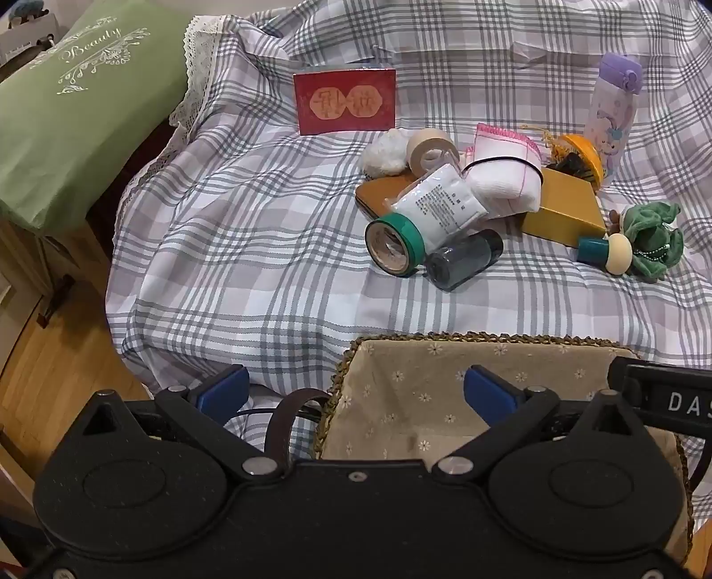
The estimated distance from the white cotton ball @ (385, 154) to the red card @ (345, 101) is 16.3 centimetres.
Depth-wise, of the white cotton ball and the yellow box, the nearer is the yellow box.
To fit around the dark jar, the fingers should spread 3.2 centimetres.
The distance from the beige tape roll @ (429, 149) to the woven basket @ (347, 363) is 20.2 centimetres.
Straight-line distance, the dark jar @ (463, 261) to the yellow box @ (563, 209): 12.7 centimetres.
